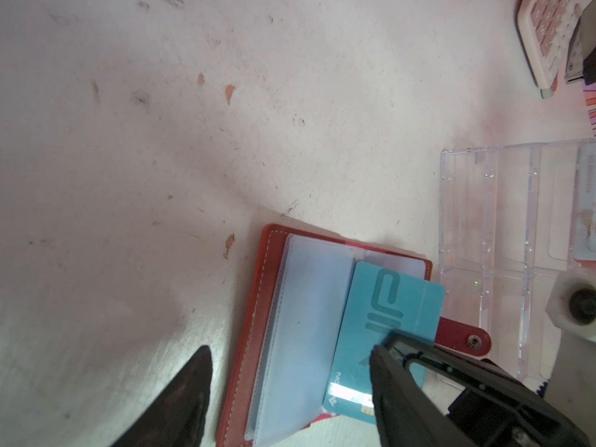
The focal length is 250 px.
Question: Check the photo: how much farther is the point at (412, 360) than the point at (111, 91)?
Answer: Approximately 0.070 m

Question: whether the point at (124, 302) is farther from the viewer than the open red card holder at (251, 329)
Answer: No

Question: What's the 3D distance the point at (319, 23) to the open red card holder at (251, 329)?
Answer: Approximately 0.155 m

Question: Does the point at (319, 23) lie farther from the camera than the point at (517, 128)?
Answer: No

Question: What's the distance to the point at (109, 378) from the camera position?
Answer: Approximately 0.095 m

